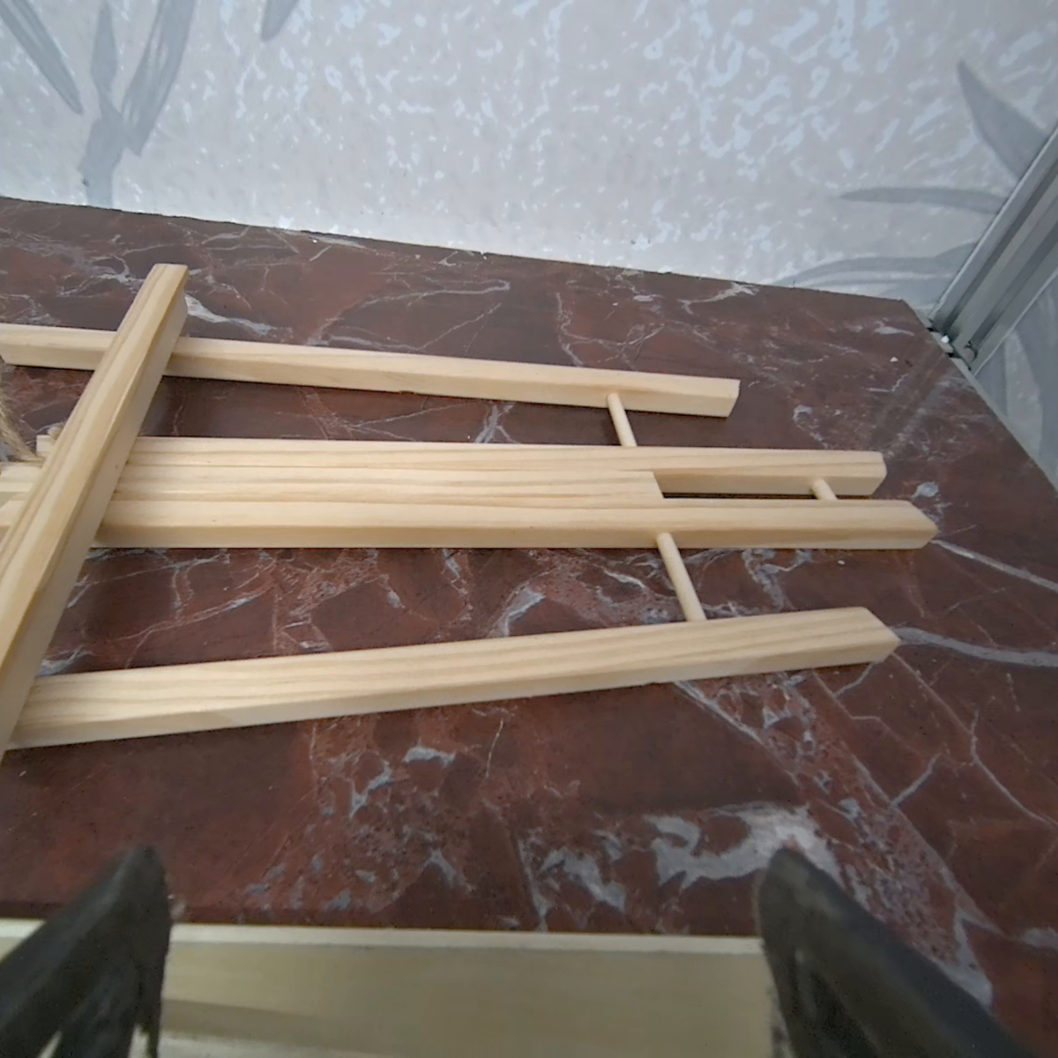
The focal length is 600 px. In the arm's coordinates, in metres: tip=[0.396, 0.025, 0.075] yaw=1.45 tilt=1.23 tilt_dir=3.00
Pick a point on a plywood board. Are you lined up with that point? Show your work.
Plywood board: pixel (409, 981)
Where the gripper would land if it went straight down: (443, 961)
Gap right in the picture ≈ -0.008 m
Gap up in the picture ≈ -0.004 m
Picture right, in the arm's axes = (cos(yaw), sin(yaw)) = (cos(1.45), sin(1.45)) = (0.121, 0.993)
Picture up, in the arm's axes = (-sin(yaw), cos(yaw)) = (-0.993, 0.121)
Move = gap right × picture right + gap up × picture up = -0.008 × (0.121, 0.993) + (-0.004) × (-0.993, 0.121) = (0.003, -0.008) m
Target = tip + move = (0.396, 0.025) + (0.003, -0.008) = (0.399, 0.017) m
Length of the move = √(0.003² + (-0.008)²) = 0.009 m
Lined up (within 0.02 m)? 0.009 < 0.02, so yes
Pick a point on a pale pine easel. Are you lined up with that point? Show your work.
Pale pine easel: pixel (363, 514)
Where the gripper would land if it went straight down: (443, 961)
Gap right in the picture ≈ -0.032 m
Gap up in the picture ≈ 0.125 m
Picture right, in the arm's axes = (cos(yaw), sin(yaw)) = (cos(1.45), sin(1.45)) = (0.121, 0.993)
Picture up, in the arm's axes = (-sin(yaw), cos(yaw)) = (-0.993, 0.121)
Move = gap right × picture right + gap up × picture up = -0.032 × (0.121, 0.993) + 0.125 × (-0.993, 0.121) = (-0.128, -0.017) m
Target = tip + move = (0.396, 0.025) + (-0.128, -0.017) = (0.268, 0.008) m
Length of the move = √((-0.128)² + (-0.017)²) = 0.129 m
Lined up (within 0.02 m)? 0.129 ≥ 0.02, so no
